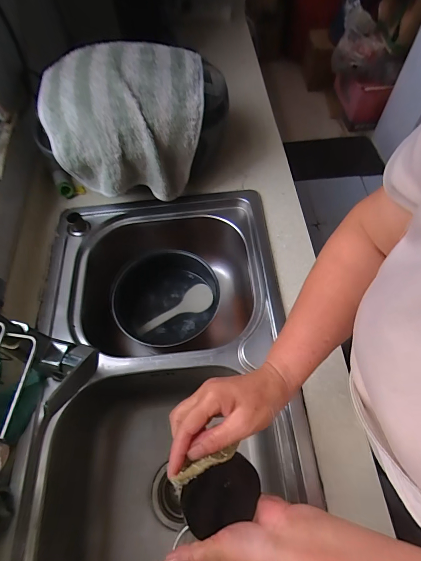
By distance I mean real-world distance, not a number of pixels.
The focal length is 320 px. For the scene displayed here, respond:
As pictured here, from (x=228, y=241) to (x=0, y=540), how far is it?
606 mm

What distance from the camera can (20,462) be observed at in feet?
1.475

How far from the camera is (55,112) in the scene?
512 mm

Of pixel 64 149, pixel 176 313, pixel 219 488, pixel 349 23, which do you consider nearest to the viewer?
pixel 219 488

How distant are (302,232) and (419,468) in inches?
17.70

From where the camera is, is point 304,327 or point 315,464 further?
point 315,464

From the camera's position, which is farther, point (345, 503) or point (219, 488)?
point (345, 503)

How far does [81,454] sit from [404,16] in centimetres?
182.7

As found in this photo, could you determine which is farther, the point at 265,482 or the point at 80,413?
the point at 80,413

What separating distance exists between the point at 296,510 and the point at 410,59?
1.808 meters

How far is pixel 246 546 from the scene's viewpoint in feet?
0.957

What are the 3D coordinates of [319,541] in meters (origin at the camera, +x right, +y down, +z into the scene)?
(0.093, 0.221, 0.275)

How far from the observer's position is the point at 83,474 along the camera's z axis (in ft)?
1.899

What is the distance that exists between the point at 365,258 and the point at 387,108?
1640 millimetres

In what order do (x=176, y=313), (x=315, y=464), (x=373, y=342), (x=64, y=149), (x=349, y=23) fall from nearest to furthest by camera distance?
(x=373, y=342) < (x=315, y=464) < (x=64, y=149) < (x=176, y=313) < (x=349, y=23)

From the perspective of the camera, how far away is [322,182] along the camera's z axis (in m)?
1.680

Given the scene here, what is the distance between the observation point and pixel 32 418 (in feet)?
1.561

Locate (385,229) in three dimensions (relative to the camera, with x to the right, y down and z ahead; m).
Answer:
(0.166, -0.048, 0.307)

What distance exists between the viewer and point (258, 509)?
322 mm

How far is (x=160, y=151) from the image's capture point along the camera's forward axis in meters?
0.527

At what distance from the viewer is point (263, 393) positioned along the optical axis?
31.9 cm

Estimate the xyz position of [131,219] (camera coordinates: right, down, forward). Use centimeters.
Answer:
(-15.9, -12.2, 64.7)

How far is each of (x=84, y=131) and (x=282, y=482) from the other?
577 mm
